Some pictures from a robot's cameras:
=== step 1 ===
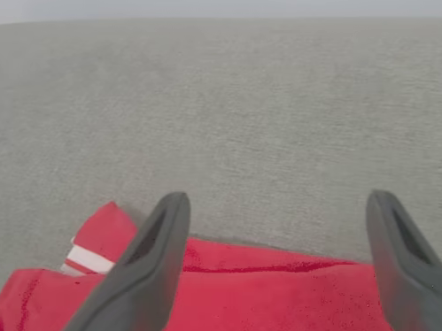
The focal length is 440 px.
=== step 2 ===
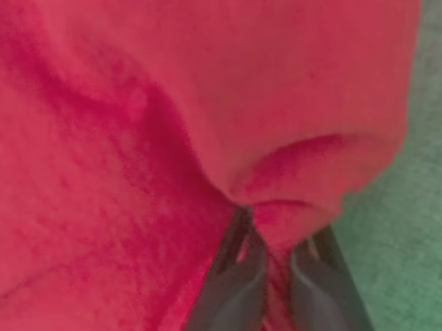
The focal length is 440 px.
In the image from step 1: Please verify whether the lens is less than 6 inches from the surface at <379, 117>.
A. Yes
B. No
B

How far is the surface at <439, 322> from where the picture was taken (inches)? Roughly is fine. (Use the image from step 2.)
3 inches

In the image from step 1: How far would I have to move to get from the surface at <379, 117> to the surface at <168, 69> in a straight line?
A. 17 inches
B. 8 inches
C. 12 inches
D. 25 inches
B

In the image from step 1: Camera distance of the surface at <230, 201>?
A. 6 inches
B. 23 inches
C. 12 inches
C

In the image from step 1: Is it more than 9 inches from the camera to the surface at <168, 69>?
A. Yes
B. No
A

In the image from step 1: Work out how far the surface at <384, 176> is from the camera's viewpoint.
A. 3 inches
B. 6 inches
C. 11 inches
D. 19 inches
C

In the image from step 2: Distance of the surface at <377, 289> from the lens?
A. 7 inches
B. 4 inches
B

